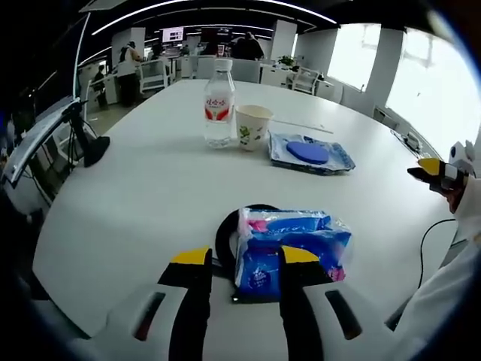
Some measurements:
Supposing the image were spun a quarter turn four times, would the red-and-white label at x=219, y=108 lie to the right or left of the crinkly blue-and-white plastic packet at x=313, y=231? Left
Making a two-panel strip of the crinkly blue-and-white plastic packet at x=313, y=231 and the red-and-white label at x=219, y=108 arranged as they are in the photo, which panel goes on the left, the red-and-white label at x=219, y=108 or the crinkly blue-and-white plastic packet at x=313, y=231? The red-and-white label
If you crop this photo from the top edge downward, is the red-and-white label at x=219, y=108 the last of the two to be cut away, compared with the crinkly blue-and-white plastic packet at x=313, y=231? No
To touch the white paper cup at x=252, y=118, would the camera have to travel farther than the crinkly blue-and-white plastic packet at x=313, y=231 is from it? Yes
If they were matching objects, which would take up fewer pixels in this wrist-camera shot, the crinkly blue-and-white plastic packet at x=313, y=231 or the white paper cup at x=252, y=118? The white paper cup
